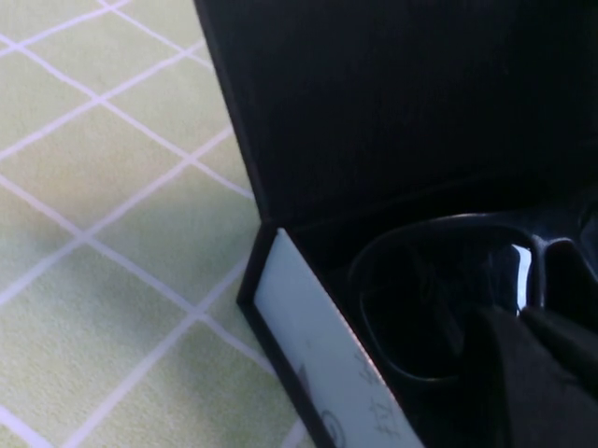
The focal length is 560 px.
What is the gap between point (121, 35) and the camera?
0.741 feet

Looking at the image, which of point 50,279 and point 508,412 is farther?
point 50,279

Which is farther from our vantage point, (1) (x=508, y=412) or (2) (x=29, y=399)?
(2) (x=29, y=399)

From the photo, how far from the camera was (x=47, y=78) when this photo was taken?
19.8cm

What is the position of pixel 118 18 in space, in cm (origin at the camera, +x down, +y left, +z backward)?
(-8.8, 7.3, -23.4)

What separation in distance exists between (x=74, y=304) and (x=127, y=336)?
1.6 cm

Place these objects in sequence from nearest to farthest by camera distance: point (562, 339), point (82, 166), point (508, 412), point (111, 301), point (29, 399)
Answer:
point (508, 412) < point (562, 339) < point (29, 399) < point (111, 301) < point (82, 166)

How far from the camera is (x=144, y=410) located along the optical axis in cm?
13.2

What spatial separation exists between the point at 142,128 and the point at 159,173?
0.072ft

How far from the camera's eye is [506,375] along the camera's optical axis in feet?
0.270

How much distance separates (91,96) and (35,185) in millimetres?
46

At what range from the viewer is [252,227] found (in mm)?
178

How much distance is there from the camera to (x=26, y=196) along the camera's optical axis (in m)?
0.164

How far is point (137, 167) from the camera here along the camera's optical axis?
0.598ft

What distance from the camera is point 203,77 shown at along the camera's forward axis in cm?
22.2

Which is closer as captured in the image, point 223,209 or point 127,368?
point 127,368

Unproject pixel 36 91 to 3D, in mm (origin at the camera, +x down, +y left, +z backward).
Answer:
(-47, 88, -193)

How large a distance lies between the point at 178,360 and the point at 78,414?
2.6 cm

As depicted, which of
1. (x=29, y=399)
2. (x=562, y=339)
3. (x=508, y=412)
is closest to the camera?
(x=508, y=412)

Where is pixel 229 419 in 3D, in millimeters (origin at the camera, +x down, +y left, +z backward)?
(45, 16, -135)

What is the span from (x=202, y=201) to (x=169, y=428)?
0.244ft

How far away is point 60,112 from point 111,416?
108mm

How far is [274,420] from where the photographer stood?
0.137 metres
